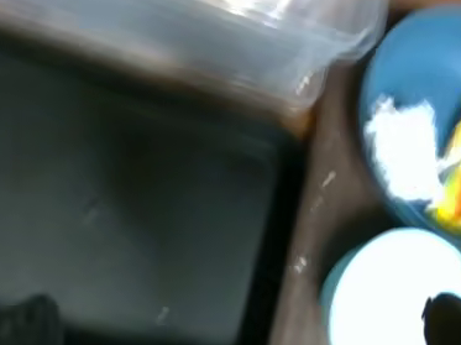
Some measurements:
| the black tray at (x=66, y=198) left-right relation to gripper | left |
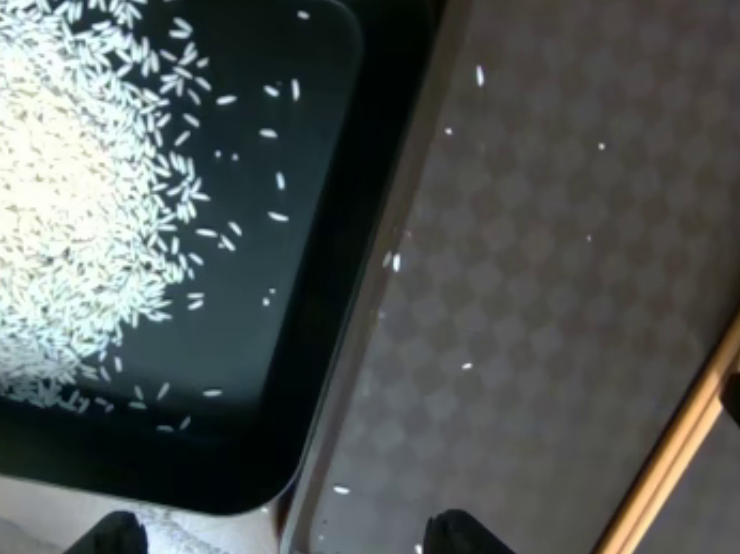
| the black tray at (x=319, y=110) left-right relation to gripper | right |
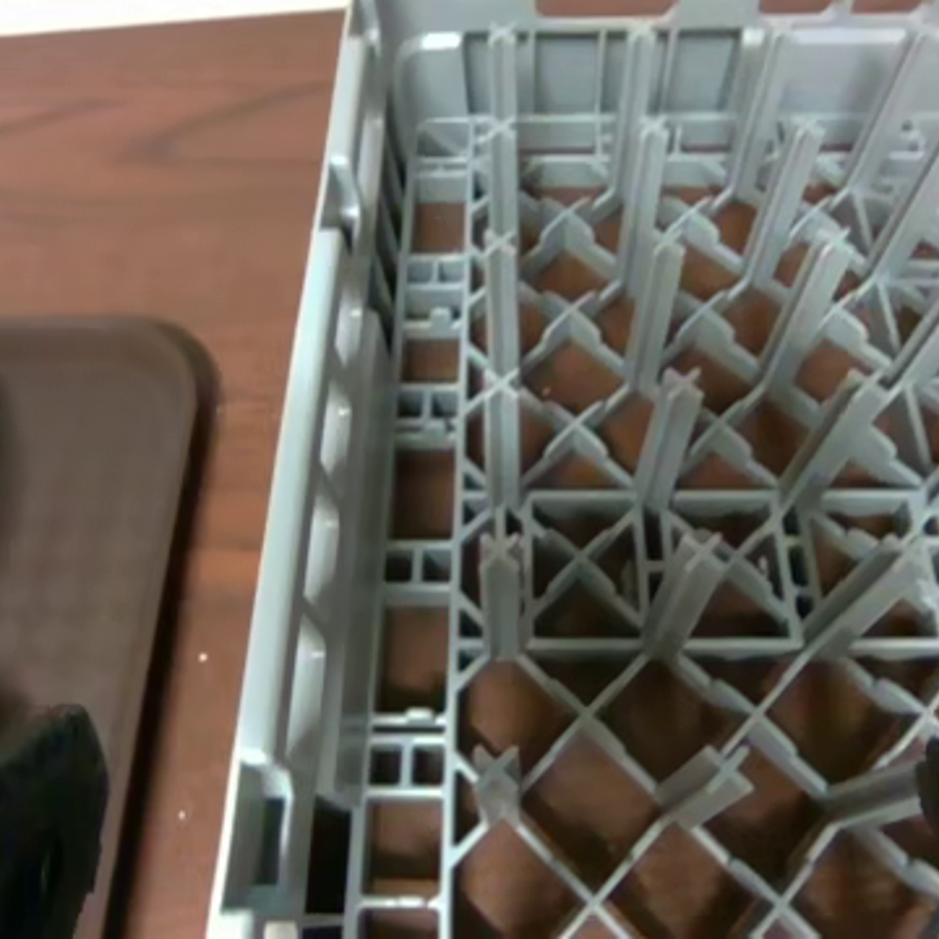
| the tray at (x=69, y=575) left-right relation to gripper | left |
